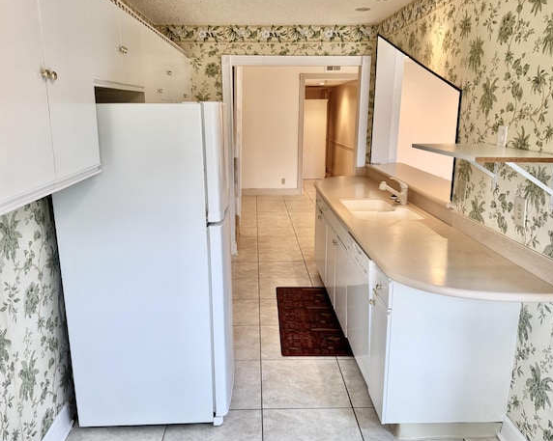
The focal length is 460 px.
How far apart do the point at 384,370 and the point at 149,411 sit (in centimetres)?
115

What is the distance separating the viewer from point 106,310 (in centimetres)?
213

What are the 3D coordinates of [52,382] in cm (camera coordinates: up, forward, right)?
(-76, 213, -104)

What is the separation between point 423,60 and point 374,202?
104cm

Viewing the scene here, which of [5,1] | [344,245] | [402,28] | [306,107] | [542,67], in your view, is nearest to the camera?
[5,1]

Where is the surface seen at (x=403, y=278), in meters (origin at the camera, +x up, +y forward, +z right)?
(-0.24, 1.91, 0.53)

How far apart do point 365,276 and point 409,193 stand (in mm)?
1238

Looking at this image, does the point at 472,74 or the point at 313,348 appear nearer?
the point at 472,74

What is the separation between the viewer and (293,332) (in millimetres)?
3257

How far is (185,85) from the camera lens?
407 cm

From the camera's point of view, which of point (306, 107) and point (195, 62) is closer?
point (195, 62)

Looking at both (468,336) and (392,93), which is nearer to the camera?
(468,336)

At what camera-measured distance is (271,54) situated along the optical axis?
4323 millimetres

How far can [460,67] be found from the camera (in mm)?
2546

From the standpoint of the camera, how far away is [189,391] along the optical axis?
224 cm

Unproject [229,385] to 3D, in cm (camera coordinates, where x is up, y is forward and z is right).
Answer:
(-86, 240, -25)

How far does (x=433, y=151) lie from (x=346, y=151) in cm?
743

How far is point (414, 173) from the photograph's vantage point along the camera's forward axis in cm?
394

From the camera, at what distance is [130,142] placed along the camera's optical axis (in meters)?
1.96

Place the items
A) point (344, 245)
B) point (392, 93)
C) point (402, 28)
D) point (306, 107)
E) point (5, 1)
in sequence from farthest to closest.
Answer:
point (306, 107), point (392, 93), point (402, 28), point (344, 245), point (5, 1)

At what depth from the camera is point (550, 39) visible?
1753mm

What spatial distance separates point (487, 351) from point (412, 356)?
0.33m

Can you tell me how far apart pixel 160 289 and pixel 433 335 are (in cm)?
125
